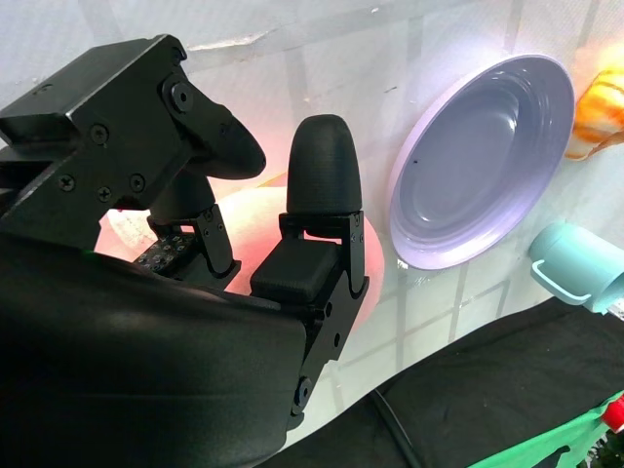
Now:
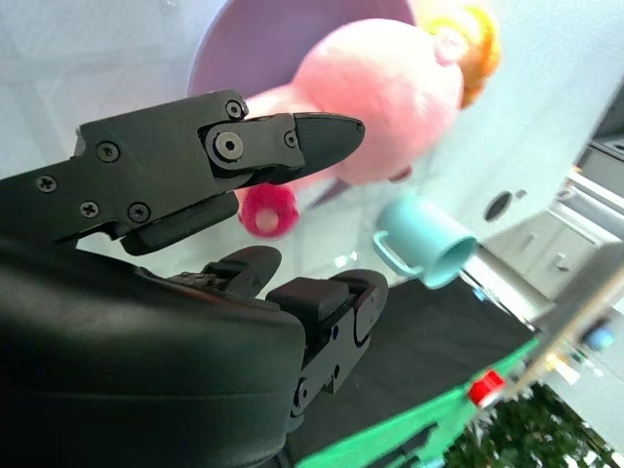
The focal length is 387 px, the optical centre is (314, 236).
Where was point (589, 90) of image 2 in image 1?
out of view
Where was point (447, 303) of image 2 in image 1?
[567, 319]
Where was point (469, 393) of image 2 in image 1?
[603, 415]
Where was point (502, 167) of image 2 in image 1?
out of view
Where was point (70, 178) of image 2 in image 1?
on the gripper
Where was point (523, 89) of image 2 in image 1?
out of view
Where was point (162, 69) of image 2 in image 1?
[393, 150]
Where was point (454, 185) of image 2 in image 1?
[599, 208]
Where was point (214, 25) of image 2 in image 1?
[437, 111]
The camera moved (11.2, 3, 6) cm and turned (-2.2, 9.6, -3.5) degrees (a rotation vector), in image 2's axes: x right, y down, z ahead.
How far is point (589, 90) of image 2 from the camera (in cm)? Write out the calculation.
Same point in image 1: out of view, so can't triangulate
Depth ≈ 54.4 cm
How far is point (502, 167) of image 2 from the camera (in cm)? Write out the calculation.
Same point in image 1: out of view, so can't triangulate
Depth ≈ 55.5 cm
